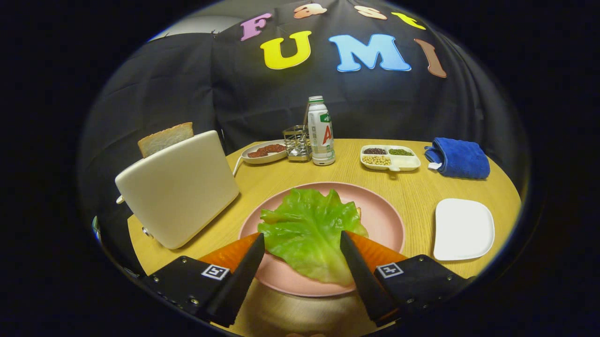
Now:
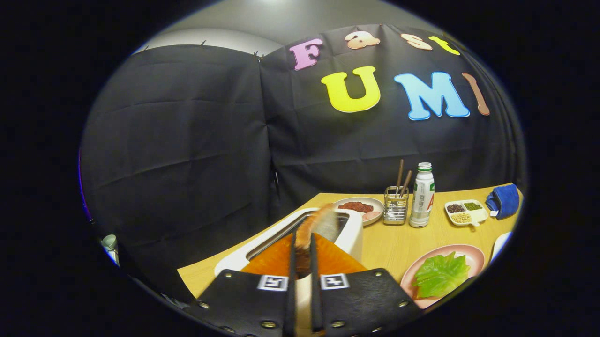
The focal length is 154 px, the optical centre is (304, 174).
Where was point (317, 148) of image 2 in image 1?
[251, 103]
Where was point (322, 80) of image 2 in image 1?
[261, 46]
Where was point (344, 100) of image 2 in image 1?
[277, 60]
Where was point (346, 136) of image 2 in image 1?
[276, 90]
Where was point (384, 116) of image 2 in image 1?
[313, 70]
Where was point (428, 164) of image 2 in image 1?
[319, 96]
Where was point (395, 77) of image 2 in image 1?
[330, 38]
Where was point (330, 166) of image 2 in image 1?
[263, 119]
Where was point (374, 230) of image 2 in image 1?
[276, 166]
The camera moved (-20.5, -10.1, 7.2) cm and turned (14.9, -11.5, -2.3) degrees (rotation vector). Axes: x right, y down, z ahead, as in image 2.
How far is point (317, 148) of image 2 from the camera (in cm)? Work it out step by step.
In image 1: (251, 103)
Lens distortion: too large to triangulate
Estimated depth ≈ 88.9 cm
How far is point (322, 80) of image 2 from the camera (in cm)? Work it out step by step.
In image 1: (261, 46)
Lens distortion: too large to triangulate
Estimated depth ≈ 78.1 cm
